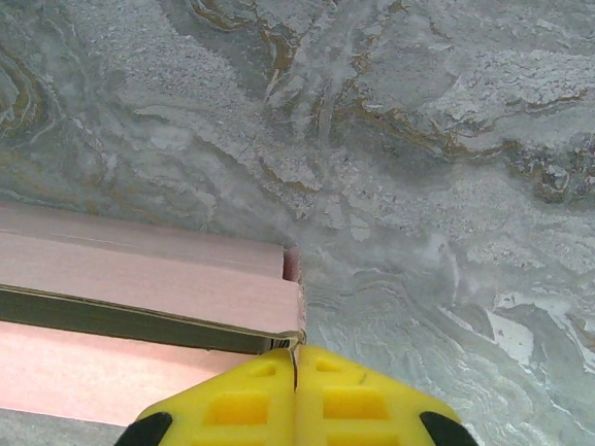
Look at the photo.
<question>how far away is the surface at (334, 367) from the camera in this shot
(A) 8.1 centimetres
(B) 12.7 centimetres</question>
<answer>A</answer>
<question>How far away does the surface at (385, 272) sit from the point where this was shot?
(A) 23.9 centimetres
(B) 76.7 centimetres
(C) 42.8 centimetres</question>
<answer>A</answer>
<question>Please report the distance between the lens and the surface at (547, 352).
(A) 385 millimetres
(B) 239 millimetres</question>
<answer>B</answer>
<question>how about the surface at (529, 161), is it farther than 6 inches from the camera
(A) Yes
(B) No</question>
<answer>A</answer>
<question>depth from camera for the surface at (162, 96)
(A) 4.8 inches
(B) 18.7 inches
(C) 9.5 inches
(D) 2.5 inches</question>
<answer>C</answer>
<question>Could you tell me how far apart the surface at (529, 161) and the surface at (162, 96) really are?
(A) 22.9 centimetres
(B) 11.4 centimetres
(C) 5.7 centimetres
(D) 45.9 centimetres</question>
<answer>A</answer>
